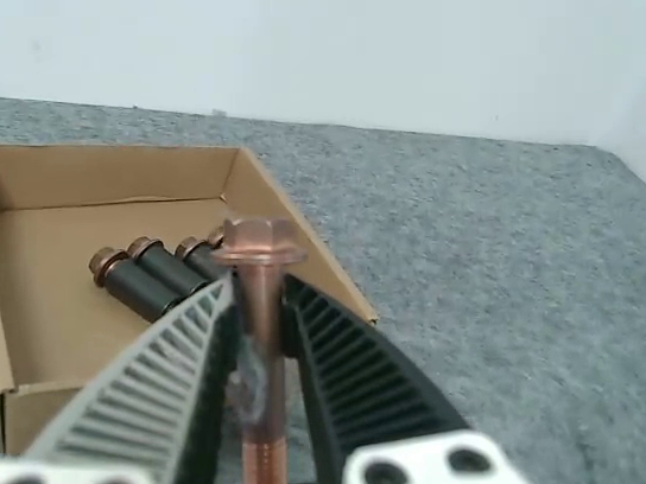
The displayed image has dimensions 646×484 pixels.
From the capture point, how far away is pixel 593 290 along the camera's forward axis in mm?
424

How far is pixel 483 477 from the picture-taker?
2.81 inches

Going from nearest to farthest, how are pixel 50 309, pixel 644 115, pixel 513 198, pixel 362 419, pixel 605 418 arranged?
pixel 362 419, pixel 50 309, pixel 605 418, pixel 513 198, pixel 644 115

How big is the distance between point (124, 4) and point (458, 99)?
359 mm

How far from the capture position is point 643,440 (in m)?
0.30

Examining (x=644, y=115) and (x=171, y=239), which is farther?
(x=644, y=115)

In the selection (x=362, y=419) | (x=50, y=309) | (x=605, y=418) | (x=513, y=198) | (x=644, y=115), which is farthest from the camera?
(x=644, y=115)

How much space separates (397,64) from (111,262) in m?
0.37

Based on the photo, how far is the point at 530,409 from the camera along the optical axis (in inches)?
11.59

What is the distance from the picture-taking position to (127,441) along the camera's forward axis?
0.08 meters

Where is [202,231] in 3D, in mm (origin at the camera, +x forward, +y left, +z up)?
(329, 75, 6)

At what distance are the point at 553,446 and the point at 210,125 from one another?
1.145 ft

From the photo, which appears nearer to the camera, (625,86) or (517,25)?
(517,25)

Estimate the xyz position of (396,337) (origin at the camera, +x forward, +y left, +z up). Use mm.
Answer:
(310, -42, -55)

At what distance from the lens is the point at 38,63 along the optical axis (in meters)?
0.39

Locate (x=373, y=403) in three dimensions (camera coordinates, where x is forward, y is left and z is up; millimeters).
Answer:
(86, -8, -26)

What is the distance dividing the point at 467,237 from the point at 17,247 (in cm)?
31.8

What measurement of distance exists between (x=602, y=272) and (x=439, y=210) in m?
0.14

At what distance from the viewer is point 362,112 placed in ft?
1.80

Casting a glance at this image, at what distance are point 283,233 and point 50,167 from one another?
22.8 centimetres

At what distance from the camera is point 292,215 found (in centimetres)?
30.3

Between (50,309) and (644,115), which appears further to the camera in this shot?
(644,115)

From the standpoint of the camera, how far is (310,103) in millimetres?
514
